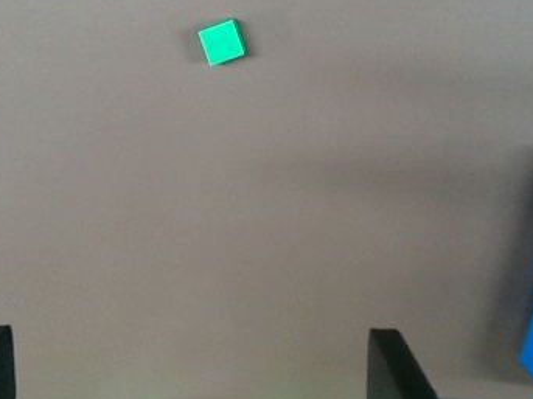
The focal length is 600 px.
**Question:** What does the green cube measure across? [cm] Round it.
**Answer:** 4 cm

**Question:** please estimate depth for the green cube
[cm] Round it.
**Answer:** 58 cm

